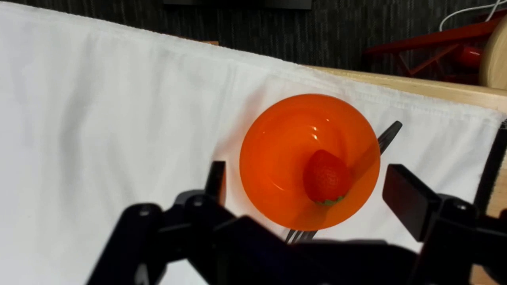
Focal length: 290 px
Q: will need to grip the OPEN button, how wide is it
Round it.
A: no OPEN button in this image
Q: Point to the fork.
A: (391, 134)
